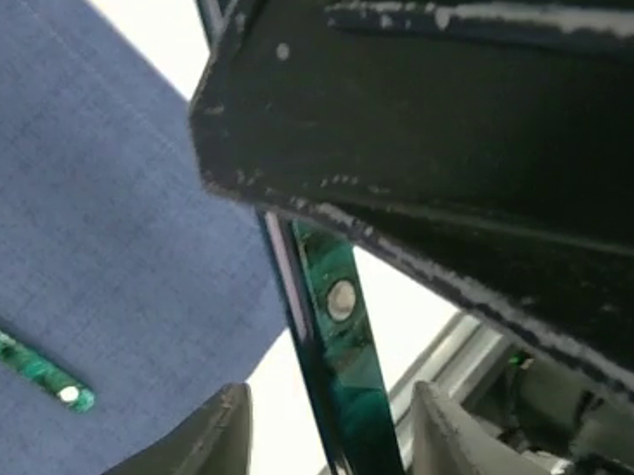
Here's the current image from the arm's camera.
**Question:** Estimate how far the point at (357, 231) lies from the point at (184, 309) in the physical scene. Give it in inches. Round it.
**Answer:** 10 inches

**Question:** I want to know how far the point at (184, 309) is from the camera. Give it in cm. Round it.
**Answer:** 32 centimeters

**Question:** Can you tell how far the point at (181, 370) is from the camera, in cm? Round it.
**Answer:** 32 centimeters

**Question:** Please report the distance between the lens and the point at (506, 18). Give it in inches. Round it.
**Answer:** 2 inches

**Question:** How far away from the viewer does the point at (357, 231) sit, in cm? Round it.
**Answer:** 8 centimeters

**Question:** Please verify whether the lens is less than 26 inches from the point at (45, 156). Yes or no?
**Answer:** yes

